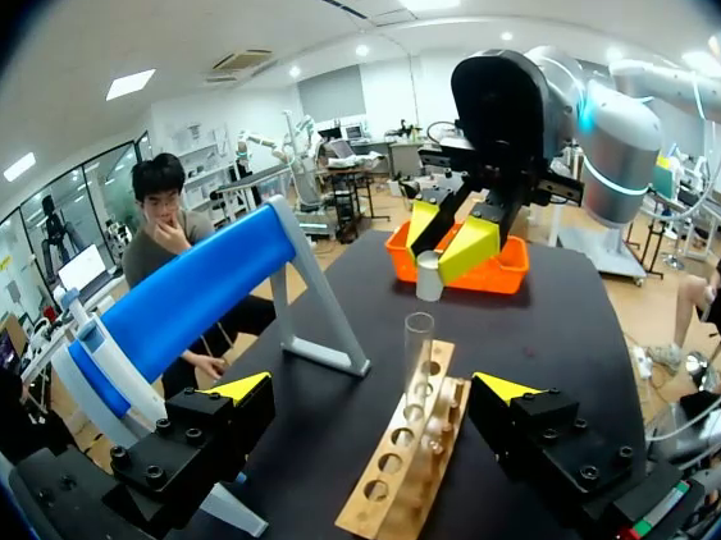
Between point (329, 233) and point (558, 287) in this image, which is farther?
point (329, 233)

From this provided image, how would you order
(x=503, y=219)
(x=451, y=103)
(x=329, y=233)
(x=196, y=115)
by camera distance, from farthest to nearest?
(x=451, y=103) → (x=196, y=115) → (x=329, y=233) → (x=503, y=219)

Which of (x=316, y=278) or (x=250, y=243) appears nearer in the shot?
(x=250, y=243)

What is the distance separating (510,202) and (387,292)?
40.8 centimetres

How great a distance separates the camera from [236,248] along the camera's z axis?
25.0 centimetres

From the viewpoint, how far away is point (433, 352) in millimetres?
304

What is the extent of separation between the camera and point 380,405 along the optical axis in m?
0.342

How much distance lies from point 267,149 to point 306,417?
561.6cm

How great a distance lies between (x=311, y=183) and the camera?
283.3 cm

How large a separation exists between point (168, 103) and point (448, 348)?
508.7 centimetres

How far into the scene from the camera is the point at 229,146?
428.3 cm

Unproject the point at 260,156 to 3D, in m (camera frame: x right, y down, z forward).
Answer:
(-2.005, -2.273, 4.857)

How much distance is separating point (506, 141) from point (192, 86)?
4.934 metres

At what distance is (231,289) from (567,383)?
45.9cm

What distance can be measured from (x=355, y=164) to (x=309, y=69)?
3.805 m

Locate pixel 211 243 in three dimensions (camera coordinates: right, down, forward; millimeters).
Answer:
(-140, -25, 229)

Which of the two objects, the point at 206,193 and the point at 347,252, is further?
the point at 206,193

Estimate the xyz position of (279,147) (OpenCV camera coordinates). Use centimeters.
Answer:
(-83.8, -126.6, 252.8)

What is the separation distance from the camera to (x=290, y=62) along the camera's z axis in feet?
10.710

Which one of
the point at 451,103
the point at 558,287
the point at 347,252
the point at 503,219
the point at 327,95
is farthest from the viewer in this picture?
the point at 327,95

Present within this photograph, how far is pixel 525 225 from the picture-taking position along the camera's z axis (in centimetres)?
199.6

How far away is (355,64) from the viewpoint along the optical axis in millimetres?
4474

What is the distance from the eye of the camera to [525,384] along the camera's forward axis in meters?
0.314
